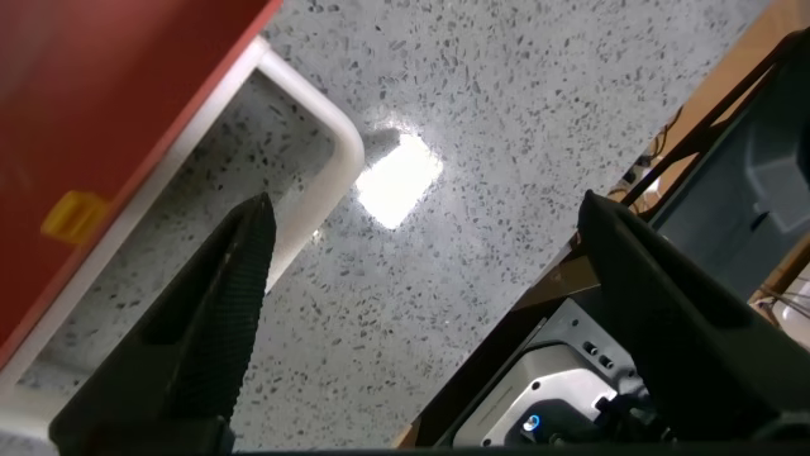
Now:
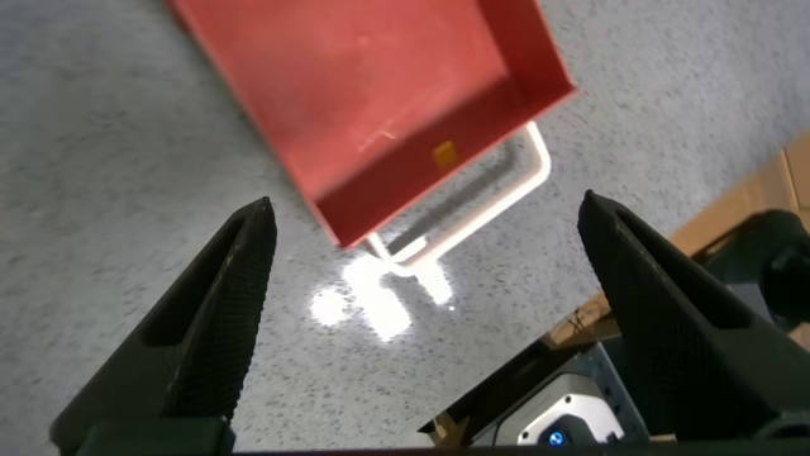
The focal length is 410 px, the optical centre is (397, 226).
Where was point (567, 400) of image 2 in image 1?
[535, 387]
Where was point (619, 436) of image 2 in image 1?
[611, 397]
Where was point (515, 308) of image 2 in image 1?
[411, 347]
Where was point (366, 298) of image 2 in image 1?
hidden
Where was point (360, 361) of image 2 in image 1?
out of view
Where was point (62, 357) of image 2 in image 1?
out of view
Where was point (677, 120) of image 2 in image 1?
out of view
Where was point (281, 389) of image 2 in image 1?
out of view
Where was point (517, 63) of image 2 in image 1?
out of view
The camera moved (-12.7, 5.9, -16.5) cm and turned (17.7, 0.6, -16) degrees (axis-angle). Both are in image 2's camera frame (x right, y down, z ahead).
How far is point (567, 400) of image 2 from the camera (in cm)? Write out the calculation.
Same point in image 1: (535, 387)
Lens distortion: small
Corrected for the turn = (535, 387) rotated by (-17.7, -0.6, 16) degrees = (479, 599)
Shift in y = 599 − 400 = 199 px
Pixels from centre = 599 − 226 = 373 px
Depth = (focal length × move down − pixels from centre × move ahead) / shift = (410 × 5.9 − 373 × (-16.5)) / 199 = (2419 − (-6154.5)) / 199 = 8573.5 / 199 = 43.1 cm
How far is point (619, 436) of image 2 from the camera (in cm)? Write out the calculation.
Same point in image 1: (611, 397)
Lens distortion: small
Corrected for the turn = (611, 397) rotated by (-17.7, -0.6, 16) degrees = (567, 642)
Shift in y = 642 − 436 = 206 px
Pixels from centre = 642 − 226 = 416 px
Depth = (focal length × move down − pixels from centre × move ahead) / shift = (410 × 5.9 − 416 × (-16.5)) / 206 = (2419 − (-6864)) / 206 = 9283 / 206 = 45.1 cm
